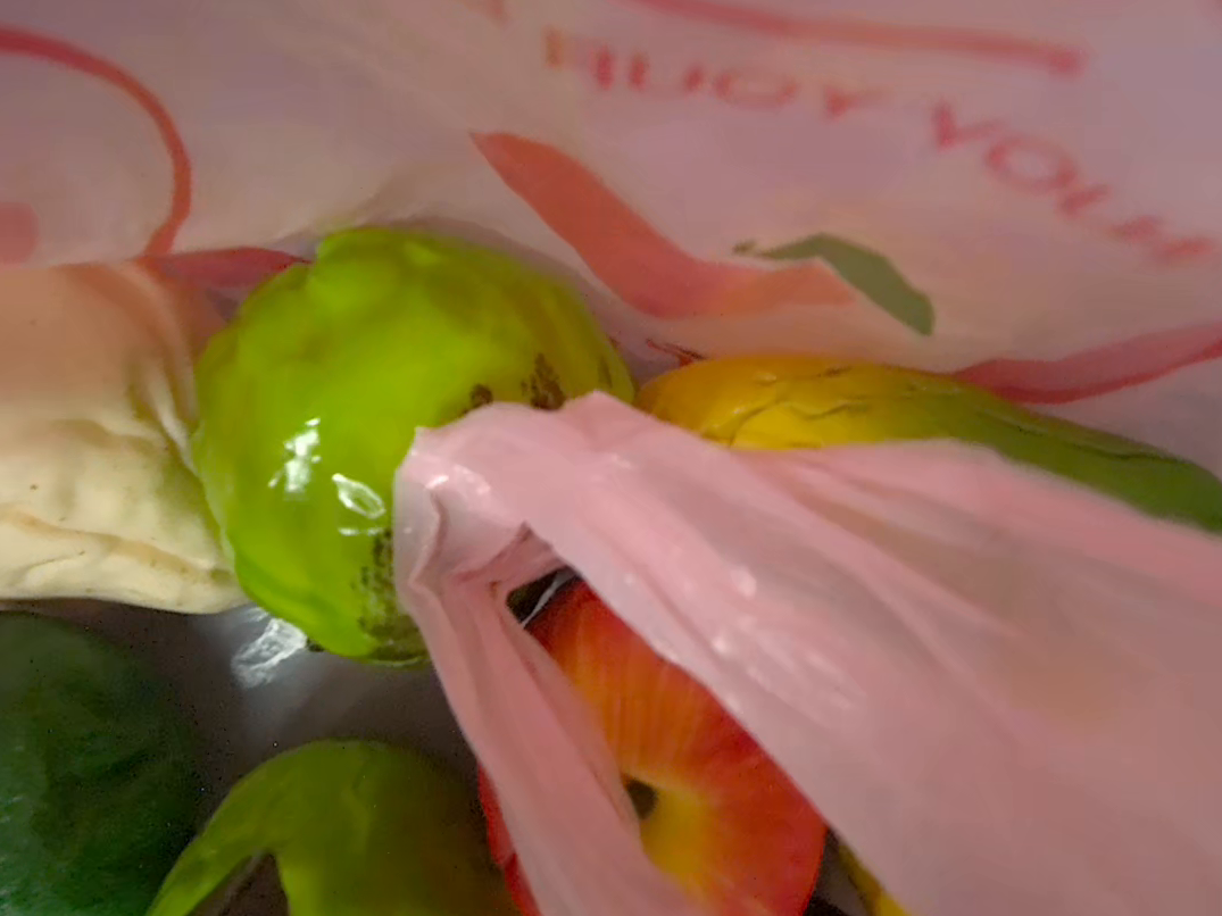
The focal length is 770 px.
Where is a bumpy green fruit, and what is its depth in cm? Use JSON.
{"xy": [402, 332], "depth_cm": 11.5}
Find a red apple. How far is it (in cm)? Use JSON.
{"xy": [729, 819], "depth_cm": 12.0}
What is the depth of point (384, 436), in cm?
11.3
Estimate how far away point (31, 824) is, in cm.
12.4
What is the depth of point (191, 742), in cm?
16.4
